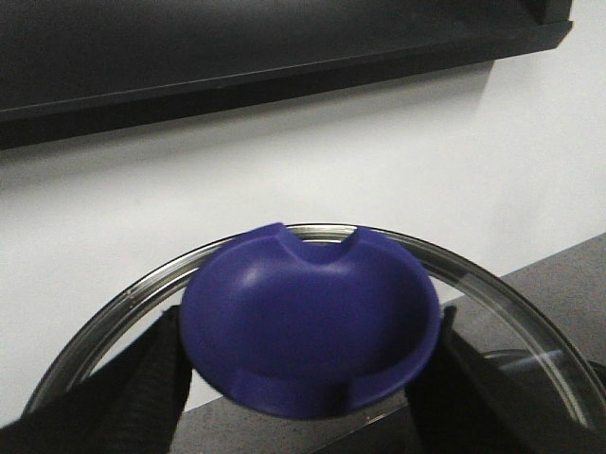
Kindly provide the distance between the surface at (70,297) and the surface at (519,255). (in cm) 53.3 cm
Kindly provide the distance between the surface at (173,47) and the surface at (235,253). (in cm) 21.2 cm
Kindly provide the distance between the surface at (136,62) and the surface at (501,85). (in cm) 37.4 cm
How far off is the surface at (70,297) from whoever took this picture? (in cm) 36.2 cm
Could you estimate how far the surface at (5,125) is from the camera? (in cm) 24.0 cm
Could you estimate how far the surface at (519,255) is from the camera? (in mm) 623 mm
